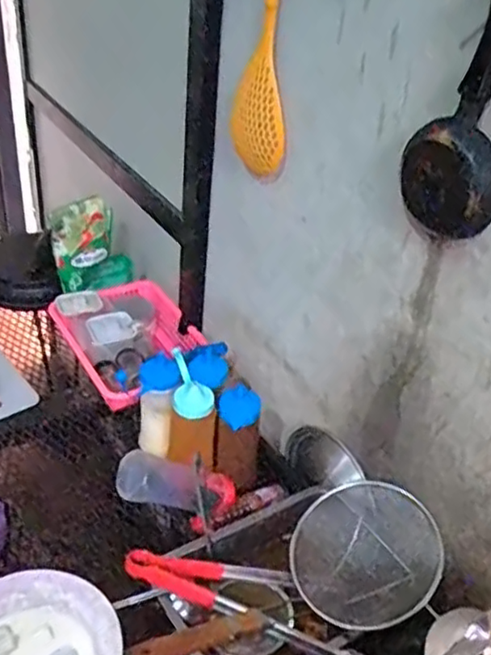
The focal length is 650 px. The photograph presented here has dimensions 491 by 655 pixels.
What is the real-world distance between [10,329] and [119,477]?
575 mm

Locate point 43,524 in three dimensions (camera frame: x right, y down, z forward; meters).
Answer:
(-0.297, 0.290, 0.947)

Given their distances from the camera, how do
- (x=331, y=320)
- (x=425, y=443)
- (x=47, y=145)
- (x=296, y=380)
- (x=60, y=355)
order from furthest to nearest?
(x=47, y=145), (x=60, y=355), (x=296, y=380), (x=331, y=320), (x=425, y=443)

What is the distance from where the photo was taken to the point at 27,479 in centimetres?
103.1

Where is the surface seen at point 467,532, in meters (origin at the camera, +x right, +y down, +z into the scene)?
(0.269, 0.249, 0.785)

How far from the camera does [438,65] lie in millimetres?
649

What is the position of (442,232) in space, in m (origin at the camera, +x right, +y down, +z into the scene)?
(0.211, -0.102, 0.694)

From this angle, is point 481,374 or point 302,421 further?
point 302,421

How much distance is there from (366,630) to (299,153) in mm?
617

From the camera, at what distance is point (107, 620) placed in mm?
756

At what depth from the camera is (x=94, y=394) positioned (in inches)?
47.41

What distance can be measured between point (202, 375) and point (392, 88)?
49.8 cm

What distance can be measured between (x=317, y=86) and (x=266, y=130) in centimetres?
11.1

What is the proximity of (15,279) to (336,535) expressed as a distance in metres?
0.903

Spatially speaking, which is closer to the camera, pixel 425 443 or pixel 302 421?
pixel 425 443

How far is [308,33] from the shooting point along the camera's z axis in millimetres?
811

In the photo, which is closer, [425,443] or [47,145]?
[425,443]

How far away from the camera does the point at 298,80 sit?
0.843m

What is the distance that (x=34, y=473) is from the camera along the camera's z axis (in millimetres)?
1042

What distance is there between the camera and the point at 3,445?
1.074 meters

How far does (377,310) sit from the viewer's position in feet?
2.749

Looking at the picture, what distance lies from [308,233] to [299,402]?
289mm

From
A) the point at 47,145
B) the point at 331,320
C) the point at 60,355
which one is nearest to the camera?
the point at 331,320
